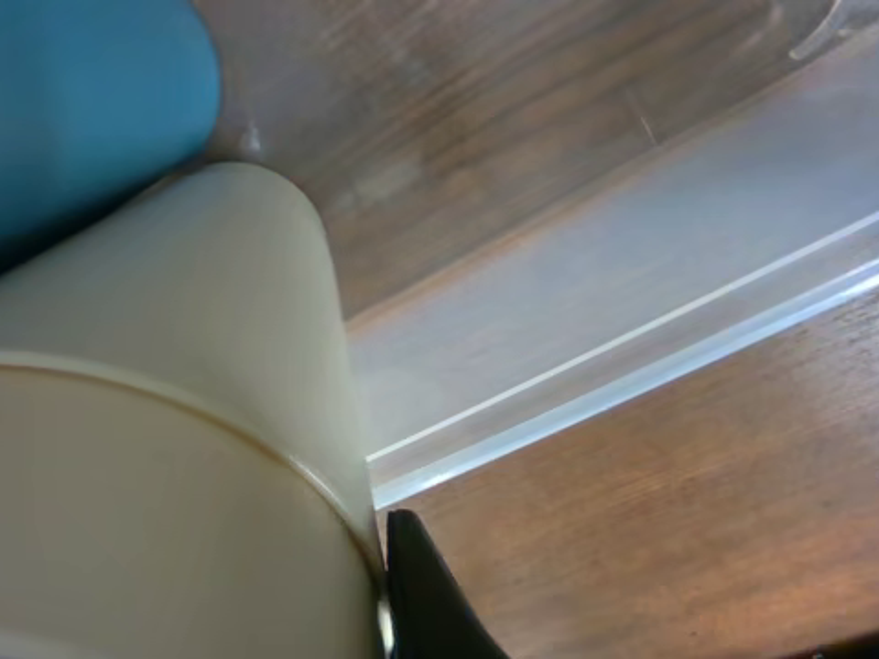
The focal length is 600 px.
If the gripper were to line up with the cream cup at (68, 460), would it shift left or right?
=> left
Figure out if the end effector must move up or down in its own image frame to point at the cream cup at (68, 460).
=> up
